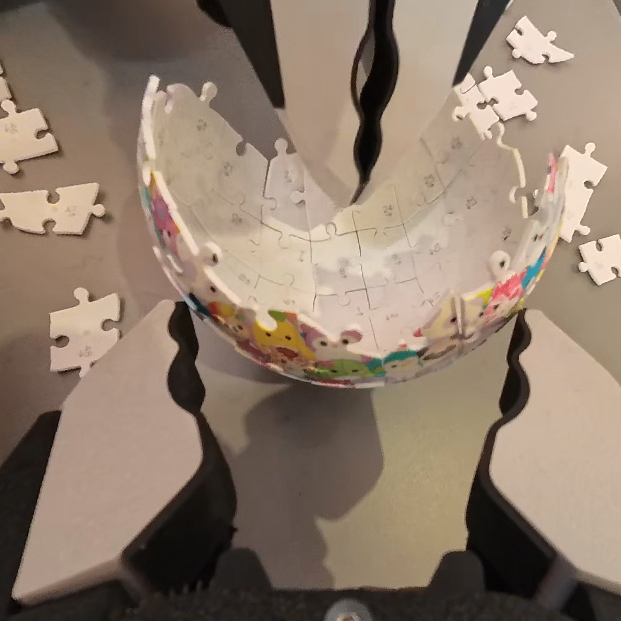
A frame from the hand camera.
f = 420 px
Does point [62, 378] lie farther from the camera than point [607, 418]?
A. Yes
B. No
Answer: A. Yes
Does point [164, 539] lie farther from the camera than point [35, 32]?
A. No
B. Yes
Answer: A. No
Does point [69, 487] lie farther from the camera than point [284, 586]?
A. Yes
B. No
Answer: B. No
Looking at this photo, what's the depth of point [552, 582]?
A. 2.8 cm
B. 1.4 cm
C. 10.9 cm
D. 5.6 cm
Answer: D. 5.6 cm
